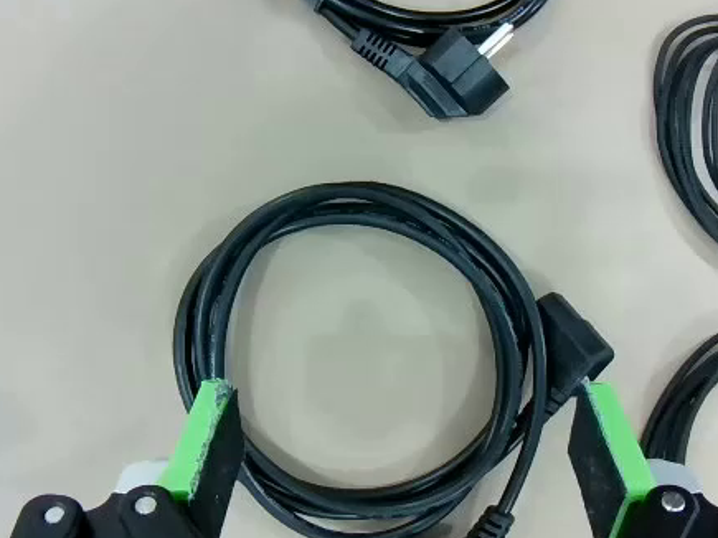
- How far is the surface at 370,207 away from the thick coil at 355,486? Roughly is fine. Spell it out.
- Twelve centimetres
- Camera-to-thick coil at 355,486 range? Roughly is fine. Spell it out.
- Twenty-five centimetres
- How far off is the surface at 96,400 from the surface at 9,306? Roughly is fine. Spell it out.
- Six centimetres
- For the surface at 106,522 and the surface at 580,332, whose distance to the camera is larger?
- The surface at 580,332
- The surface at 96,400 — depth? Roughly is fine. Spell it out.
- Twenty-four centimetres
- Guess how far the surface at 9,306 is from the lens. Roughly is fine. Spell it out.
- Twenty-four centimetres
